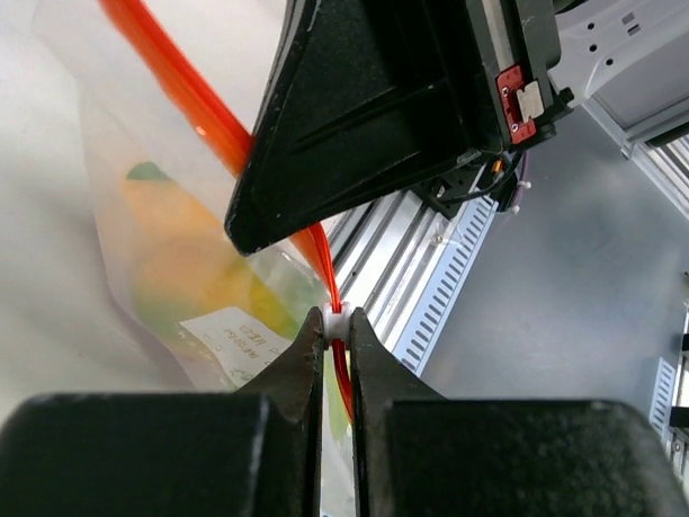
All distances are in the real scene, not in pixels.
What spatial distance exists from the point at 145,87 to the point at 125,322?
0.661ft

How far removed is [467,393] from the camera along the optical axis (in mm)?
456

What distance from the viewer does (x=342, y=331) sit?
122 millimetres

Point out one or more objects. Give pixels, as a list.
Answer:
- orange-red zipper (176, 87)

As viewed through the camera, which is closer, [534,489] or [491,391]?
[534,489]

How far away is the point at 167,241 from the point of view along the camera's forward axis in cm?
34.5

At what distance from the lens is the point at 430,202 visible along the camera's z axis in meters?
0.491

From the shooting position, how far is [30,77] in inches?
13.75

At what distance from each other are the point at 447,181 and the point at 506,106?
1.244ft

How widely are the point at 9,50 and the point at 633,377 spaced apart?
0.762m

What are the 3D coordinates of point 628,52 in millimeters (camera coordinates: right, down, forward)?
(236, -171, 364)

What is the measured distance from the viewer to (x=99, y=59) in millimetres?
374

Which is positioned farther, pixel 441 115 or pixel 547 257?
pixel 547 257

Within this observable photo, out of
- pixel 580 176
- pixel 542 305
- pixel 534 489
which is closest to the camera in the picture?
pixel 534 489

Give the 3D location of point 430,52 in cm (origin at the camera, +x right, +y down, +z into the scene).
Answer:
(2.5, -6.1, 12.9)

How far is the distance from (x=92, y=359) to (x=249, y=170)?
10.28 inches

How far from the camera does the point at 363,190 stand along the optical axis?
0.472 ft

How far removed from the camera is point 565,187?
2.026 ft
